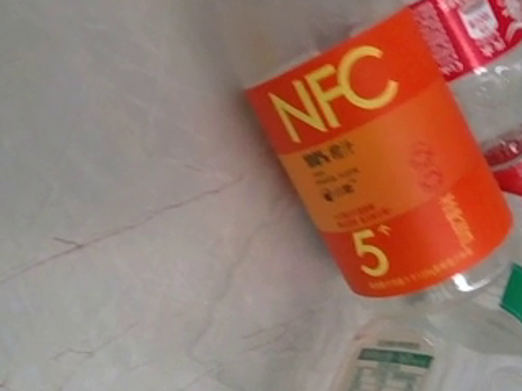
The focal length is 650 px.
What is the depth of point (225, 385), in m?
0.197
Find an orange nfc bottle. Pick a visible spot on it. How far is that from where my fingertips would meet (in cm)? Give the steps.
Where the fingertips would meet: pixel (241, 374), depth ≈ 9.3 cm
Orange nfc bottle: pixel (360, 116), depth ≈ 17.6 cm
Forward = object depth − fingertip depth = 17.6 − 9.3 = 8.3 cm
Right of the fingertips ≈ 3.3 cm
Down from the fingertips ≈ -3.9 cm
Straight-line distance = √(forward² + right² + down²) = √(8.3² + 3.3² + (-3.9)²) = 9.7 cm
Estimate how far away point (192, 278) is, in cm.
19.6
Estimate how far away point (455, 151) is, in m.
0.183
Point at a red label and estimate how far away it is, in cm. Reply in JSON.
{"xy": [477, 18], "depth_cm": 21.1}
